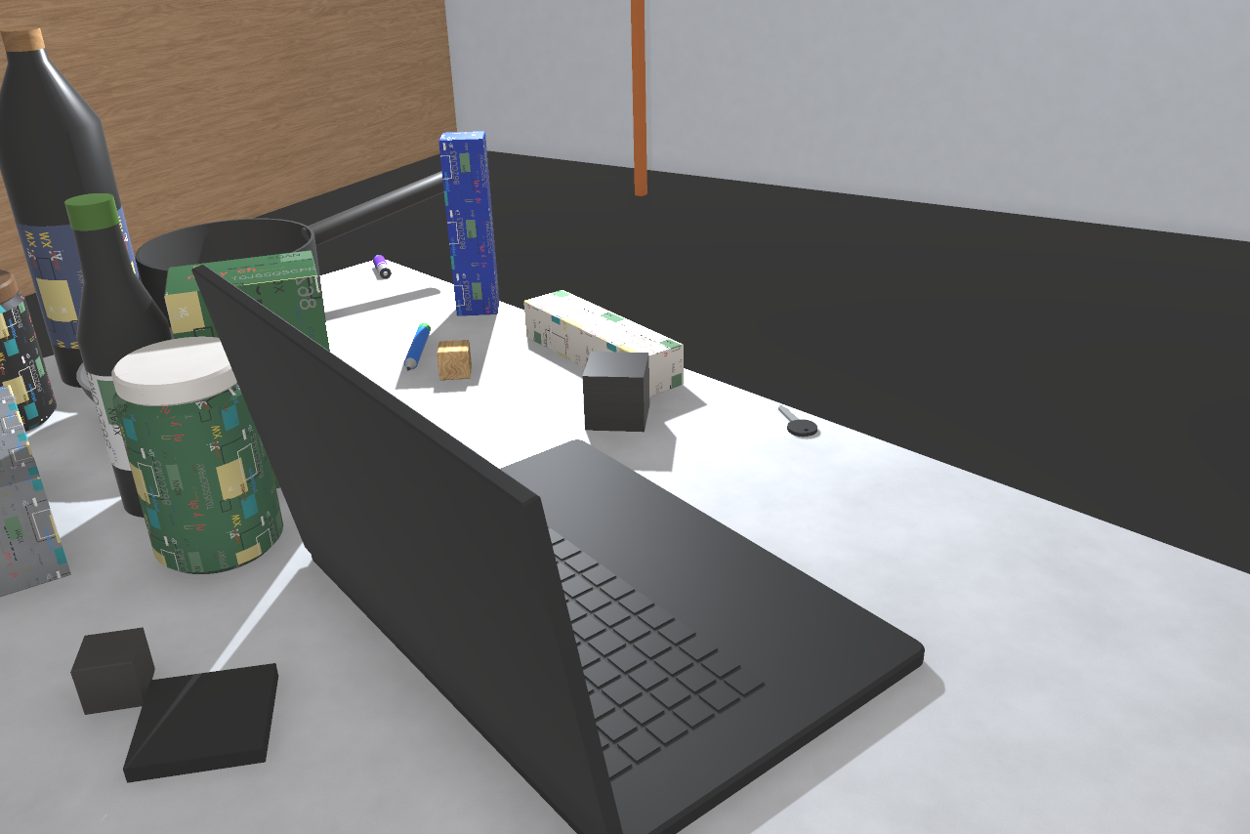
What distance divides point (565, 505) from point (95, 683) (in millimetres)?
317

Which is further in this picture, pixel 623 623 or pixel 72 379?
pixel 72 379

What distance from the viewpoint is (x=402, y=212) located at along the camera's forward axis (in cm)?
414.9

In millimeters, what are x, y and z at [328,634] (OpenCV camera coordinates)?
(-184, 135, 664)

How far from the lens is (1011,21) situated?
367.9cm

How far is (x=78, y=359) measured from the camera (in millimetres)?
983

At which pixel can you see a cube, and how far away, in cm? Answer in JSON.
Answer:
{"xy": [454, 359], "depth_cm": 98.2}

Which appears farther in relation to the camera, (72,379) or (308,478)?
(72,379)

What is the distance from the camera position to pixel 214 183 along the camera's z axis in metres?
3.944

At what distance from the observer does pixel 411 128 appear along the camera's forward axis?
479.9 centimetres

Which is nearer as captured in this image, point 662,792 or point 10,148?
point 662,792

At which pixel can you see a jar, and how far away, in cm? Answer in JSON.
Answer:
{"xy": [195, 457], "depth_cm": 68.0}

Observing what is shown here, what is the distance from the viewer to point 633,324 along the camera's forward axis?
0.996m

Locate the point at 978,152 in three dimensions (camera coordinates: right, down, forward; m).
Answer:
(1.290, -0.965, 3.912)

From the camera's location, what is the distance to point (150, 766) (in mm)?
556

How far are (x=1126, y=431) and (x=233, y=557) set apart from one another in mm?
2213

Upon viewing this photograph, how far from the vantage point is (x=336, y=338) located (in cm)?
108.8

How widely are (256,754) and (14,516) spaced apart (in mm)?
263

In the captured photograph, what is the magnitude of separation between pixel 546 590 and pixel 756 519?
0.386 meters
